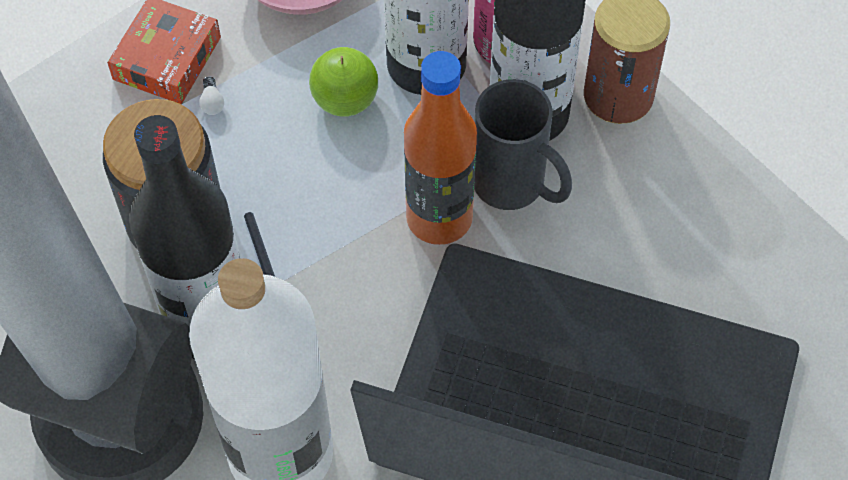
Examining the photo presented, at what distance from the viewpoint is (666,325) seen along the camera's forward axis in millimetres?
1342

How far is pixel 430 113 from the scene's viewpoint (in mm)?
1239

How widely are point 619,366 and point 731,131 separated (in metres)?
1.101

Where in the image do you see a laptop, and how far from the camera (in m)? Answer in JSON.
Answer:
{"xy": [574, 384], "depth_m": 1.315}

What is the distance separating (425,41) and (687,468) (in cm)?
43.7

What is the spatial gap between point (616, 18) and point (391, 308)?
319 mm

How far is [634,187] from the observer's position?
1.422 m

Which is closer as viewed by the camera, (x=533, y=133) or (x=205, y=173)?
(x=205, y=173)

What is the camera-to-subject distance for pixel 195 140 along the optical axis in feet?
4.224

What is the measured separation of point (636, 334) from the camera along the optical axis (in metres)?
1.338

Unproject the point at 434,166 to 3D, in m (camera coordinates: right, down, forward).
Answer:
(0.009, -0.060, 1.278)

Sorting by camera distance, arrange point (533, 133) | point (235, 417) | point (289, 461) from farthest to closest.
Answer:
point (533, 133)
point (289, 461)
point (235, 417)

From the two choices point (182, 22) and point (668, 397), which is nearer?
point (668, 397)

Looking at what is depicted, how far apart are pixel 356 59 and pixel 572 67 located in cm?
19.9

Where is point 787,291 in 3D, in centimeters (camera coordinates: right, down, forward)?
(31.8, 4.5, 137.1)

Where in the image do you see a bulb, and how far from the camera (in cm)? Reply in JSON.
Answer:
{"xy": [211, 97], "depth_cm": 144.3}

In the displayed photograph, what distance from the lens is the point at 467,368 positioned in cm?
132.3

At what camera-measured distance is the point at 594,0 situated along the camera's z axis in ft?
8.095

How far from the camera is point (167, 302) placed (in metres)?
1.254
